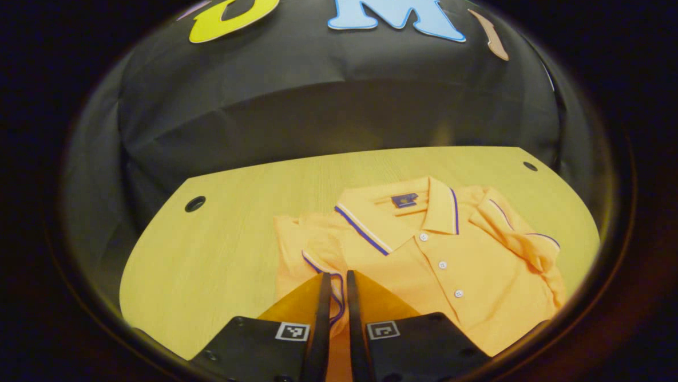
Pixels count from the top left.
the point at column 226, row 219 camera range	253mm
the point at column 452, row 313 camera range	103mm
the point at column 416, row 125 camera range	394mm
the point at column 357, row 230 camera range	203mm
the point at column 344, row 54 camera range	293mm
the point at column 207, row 109 camera range	351mm
the point at column 430, row 193 distance from viewpoint	236mm
